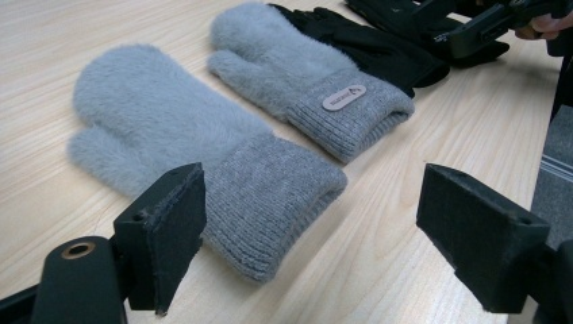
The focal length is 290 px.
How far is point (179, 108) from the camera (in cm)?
20.4
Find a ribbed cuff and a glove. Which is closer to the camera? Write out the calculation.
Ribbed cuff: pixel (273, 185), depth ≈ 15.9 cm
Glove: pixel (164, 124), depth ≈ 19.3 cm
Compare the depths: 15.9 < 19.3
Closer to the camera: ribbed cuff
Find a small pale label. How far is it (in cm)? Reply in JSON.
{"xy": [335, 103], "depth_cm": 20.7}
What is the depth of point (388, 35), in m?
0.321
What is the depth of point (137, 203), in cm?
7.1
